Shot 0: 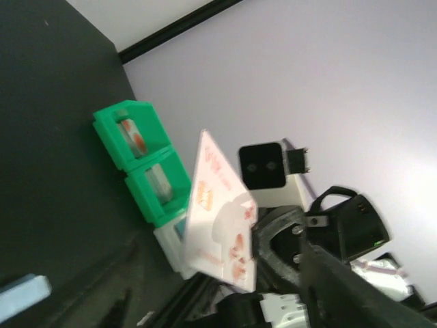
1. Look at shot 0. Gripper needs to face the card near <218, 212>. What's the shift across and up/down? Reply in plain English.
For the TCP to aim directly at the card near <218, 212>, the required in-plane correction is 1 mm to the left and 4 mm up.
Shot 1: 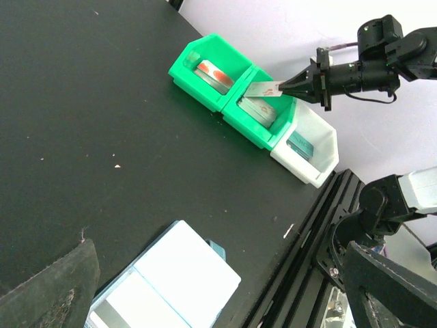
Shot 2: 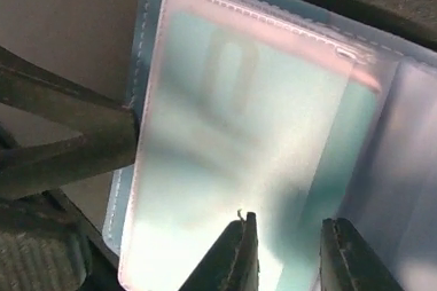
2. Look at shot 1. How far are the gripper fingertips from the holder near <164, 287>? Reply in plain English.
The straight-line distance between the gripper tips and the holder near <164, 287> is 194 mm.
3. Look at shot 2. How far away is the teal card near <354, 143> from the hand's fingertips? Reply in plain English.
From the end effector fingertips to the teal card near <354, 143> it is 26 mm.
